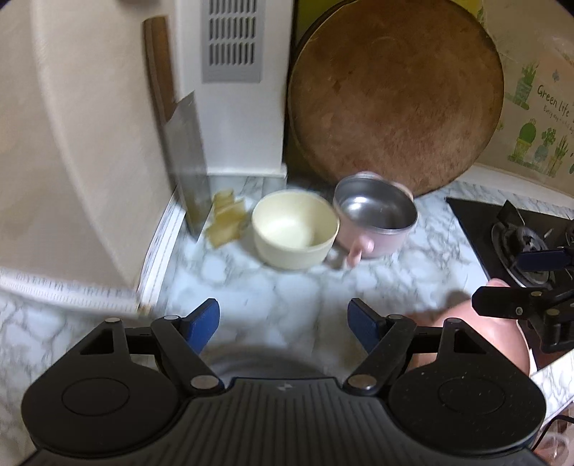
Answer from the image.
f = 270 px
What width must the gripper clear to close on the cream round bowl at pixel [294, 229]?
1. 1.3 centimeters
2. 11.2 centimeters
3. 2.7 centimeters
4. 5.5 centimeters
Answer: 2. 11.2 centimeters
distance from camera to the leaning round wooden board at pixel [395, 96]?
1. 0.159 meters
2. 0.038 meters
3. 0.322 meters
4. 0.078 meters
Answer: 3. 0.322 meters
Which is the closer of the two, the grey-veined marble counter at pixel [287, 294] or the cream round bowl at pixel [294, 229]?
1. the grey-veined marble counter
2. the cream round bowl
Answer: 1. the grey-veined marble counter
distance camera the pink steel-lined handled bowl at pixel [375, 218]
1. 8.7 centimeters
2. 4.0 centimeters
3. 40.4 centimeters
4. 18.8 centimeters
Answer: 3. 40.4 centimeters
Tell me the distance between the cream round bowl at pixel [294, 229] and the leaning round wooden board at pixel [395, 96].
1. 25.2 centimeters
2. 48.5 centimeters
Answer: 1. 25.2 centimeters
